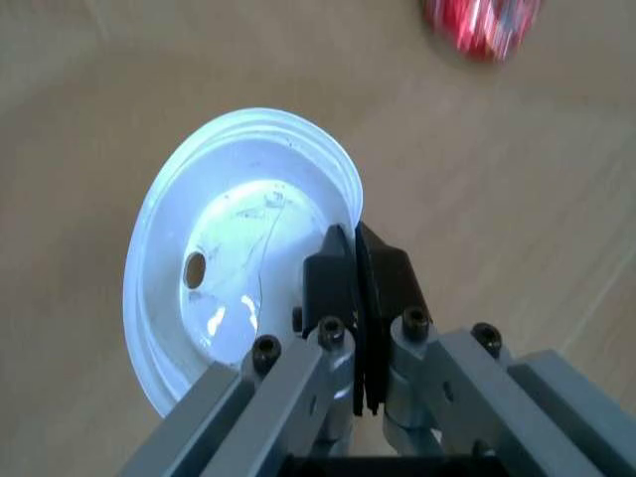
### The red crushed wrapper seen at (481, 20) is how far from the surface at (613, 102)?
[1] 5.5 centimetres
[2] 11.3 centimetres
2

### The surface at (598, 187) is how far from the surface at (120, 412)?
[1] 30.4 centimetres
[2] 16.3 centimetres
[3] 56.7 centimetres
1

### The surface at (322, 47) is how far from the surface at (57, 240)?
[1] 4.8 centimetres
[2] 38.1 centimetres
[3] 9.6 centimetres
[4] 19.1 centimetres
4

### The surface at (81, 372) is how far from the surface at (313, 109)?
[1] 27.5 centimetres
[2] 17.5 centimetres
2

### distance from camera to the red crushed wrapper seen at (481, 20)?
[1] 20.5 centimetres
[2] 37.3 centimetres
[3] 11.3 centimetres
1

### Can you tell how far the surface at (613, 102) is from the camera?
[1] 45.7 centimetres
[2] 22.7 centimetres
2

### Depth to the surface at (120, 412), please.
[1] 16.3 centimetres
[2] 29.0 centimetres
1

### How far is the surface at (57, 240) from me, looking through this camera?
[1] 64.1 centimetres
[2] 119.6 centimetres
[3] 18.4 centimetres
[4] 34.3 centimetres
3

